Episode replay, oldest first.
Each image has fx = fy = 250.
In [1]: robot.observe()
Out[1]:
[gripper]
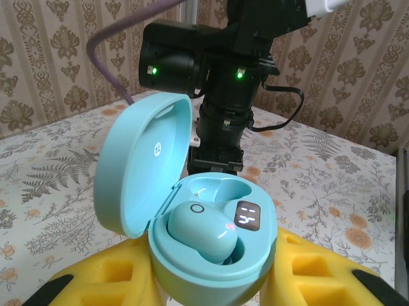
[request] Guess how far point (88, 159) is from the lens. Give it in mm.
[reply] 480 millimetres
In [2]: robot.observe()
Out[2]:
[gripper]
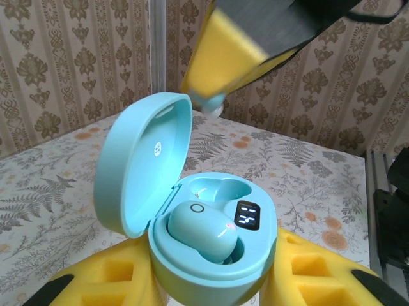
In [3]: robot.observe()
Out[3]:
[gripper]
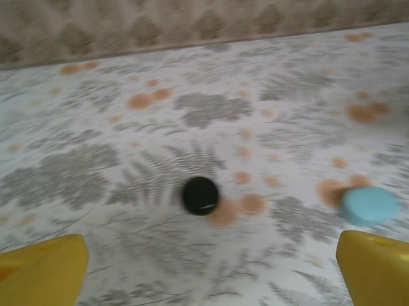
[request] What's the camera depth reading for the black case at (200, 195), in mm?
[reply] 291 millimetres
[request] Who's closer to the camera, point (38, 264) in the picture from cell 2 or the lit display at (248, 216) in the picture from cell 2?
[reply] the lit display at (248, 216) in the picture from cell 2
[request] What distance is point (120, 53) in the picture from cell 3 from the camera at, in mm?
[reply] 544 millimetres
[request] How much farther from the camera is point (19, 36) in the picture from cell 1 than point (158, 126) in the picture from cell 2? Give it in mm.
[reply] 396 millimetres
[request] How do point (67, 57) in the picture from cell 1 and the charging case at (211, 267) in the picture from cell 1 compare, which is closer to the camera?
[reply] the charging case at (211, 267) in the picture from cell 1
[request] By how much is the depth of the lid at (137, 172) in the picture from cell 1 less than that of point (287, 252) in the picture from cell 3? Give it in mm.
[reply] 185 millimetres
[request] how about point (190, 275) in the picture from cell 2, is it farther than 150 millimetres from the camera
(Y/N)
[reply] N
